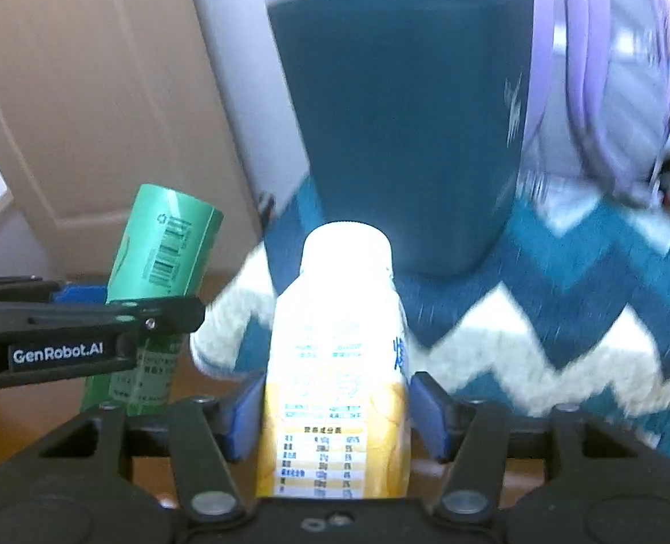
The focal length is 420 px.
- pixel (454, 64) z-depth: 27.4 centimeters
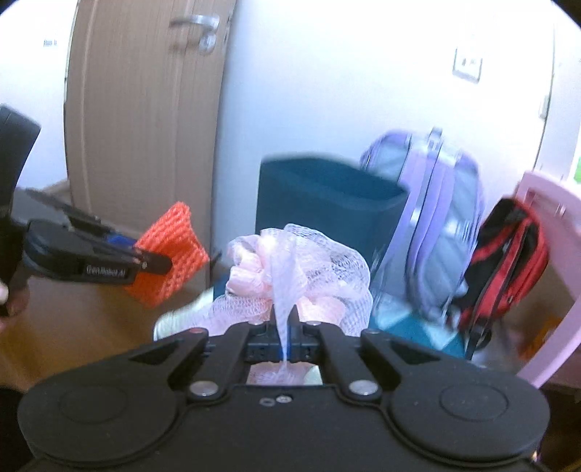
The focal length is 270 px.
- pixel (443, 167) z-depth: 55.8 centimeters
